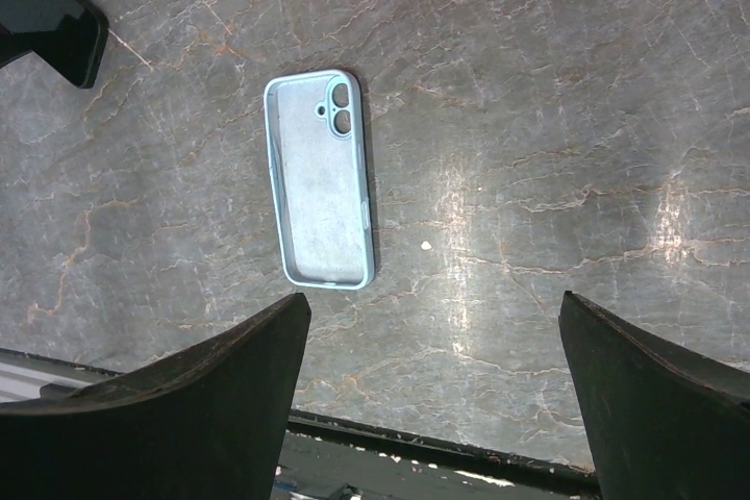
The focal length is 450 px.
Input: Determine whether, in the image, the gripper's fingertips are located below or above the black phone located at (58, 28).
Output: below
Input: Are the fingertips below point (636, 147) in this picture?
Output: yes
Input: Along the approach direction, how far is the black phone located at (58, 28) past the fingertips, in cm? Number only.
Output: 31.0
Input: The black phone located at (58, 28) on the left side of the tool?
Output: yes
